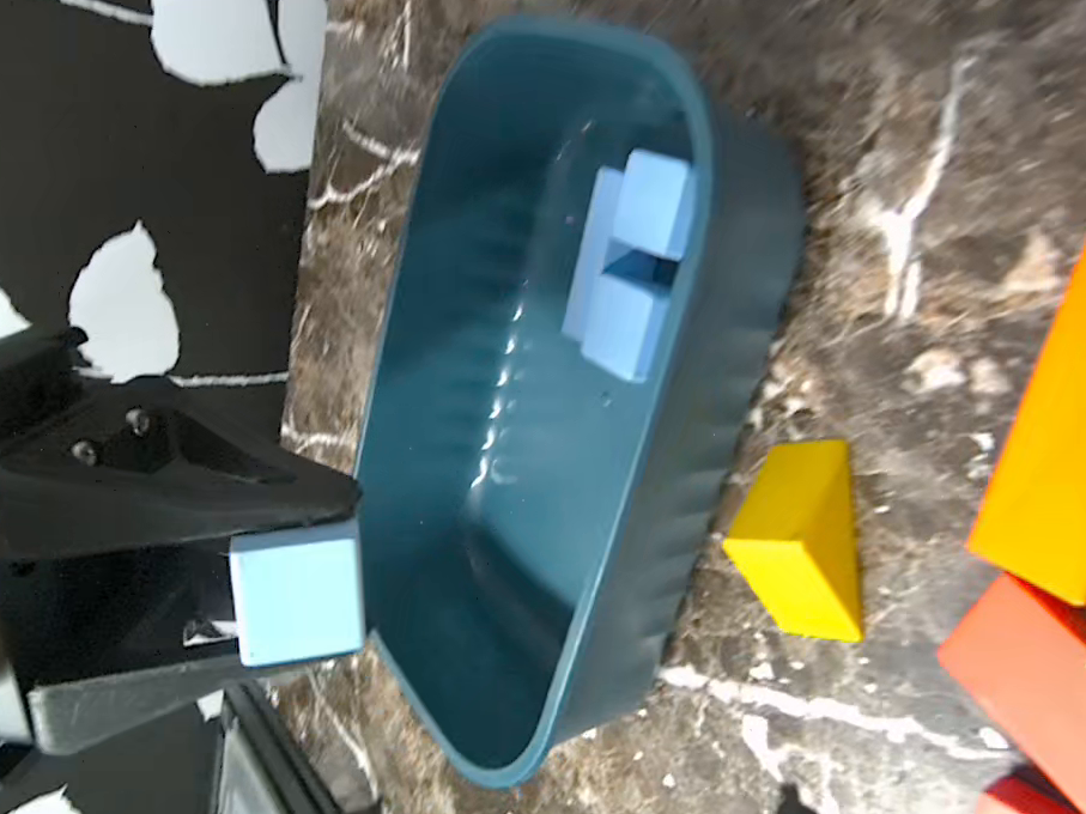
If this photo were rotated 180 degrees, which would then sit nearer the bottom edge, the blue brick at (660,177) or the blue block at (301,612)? The blue brick.
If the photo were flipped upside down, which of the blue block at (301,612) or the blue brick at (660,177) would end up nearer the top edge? The blue block.
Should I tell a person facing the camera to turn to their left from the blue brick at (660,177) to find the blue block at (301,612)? No.
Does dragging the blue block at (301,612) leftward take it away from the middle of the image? Yes.
